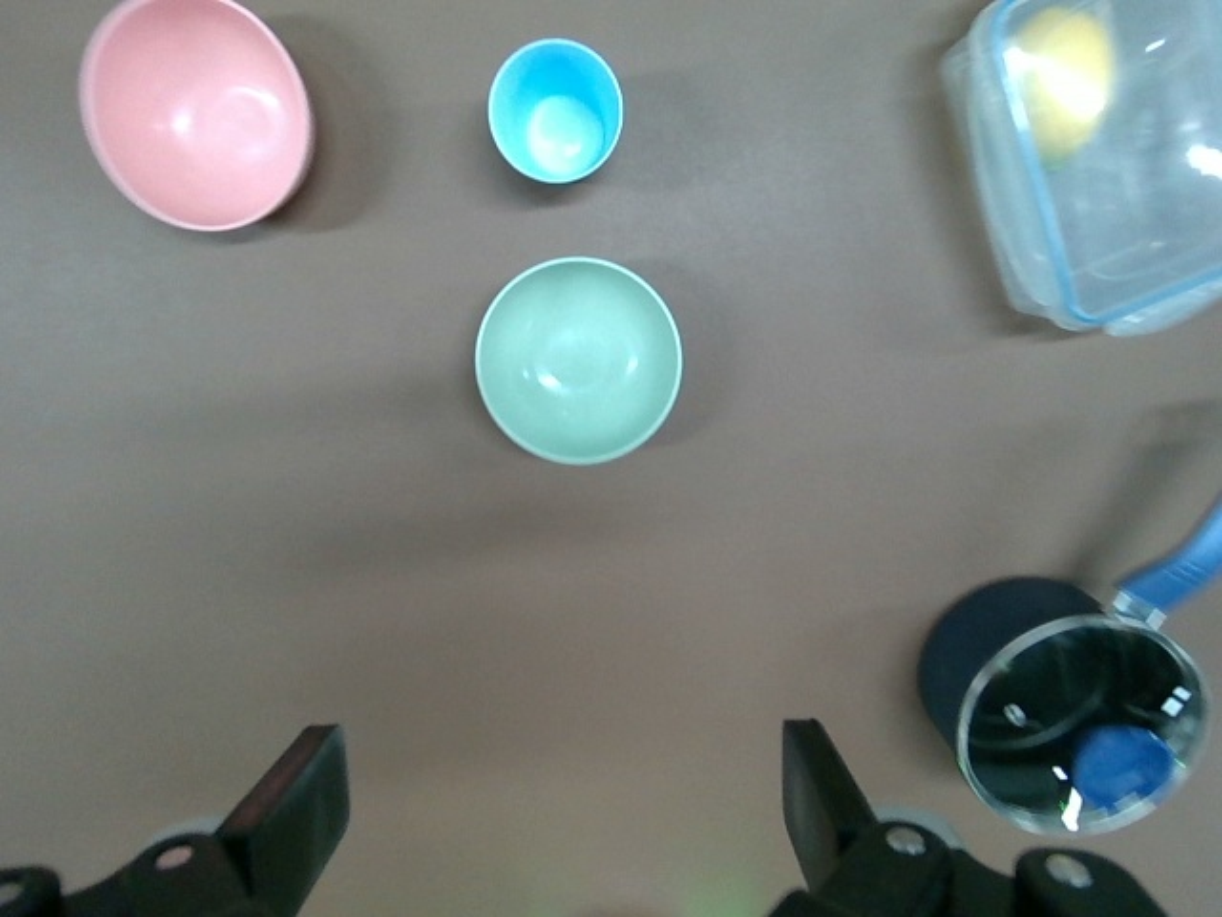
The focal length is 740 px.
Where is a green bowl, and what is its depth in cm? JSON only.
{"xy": [579, 352], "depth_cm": 51.6}
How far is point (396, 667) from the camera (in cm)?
59.7
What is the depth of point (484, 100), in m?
0.49
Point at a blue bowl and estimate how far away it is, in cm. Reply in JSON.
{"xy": [554, 100], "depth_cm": 49.3}
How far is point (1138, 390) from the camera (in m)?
0.54
